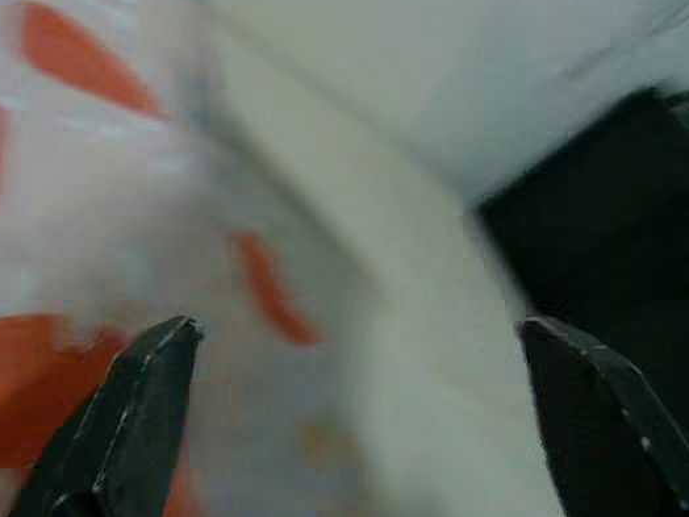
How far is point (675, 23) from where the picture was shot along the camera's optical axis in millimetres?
847

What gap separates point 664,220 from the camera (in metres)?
0.833

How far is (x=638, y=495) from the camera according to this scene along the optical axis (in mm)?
72

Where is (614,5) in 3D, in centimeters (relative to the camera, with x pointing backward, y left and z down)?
(-82.7, -40.0, -37.4)

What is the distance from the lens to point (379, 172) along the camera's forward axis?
0.734 m

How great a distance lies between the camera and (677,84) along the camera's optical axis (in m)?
0.879

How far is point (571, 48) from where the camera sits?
84.1 cm

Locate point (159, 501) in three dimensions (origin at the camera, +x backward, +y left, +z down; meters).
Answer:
(-0.082, 0.029, 0.038)

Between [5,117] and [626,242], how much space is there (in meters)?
0.885

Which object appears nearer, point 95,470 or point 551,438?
point 95,470

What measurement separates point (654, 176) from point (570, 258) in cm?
17.1

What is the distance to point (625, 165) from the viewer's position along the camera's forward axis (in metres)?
0.865

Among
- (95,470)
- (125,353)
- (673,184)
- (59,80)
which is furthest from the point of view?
(673,184)

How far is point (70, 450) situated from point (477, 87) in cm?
86.6

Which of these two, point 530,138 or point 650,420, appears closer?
point 650,420

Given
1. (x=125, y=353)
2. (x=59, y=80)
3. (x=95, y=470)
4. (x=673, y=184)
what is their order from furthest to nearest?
1. (x=673, y=184)
2. (x=59, y=80)
3. (x=125, y=353)
4. (x=95, y=470)

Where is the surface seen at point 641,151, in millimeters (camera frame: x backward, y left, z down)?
(-859, -460, -165)

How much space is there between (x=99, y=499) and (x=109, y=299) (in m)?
0.072

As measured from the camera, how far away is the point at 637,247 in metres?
0.842

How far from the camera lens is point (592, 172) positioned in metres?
0.885

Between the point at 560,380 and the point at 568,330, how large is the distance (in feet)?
0.039

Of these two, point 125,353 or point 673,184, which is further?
point 673,184

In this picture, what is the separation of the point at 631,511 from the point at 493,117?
0.865 meters
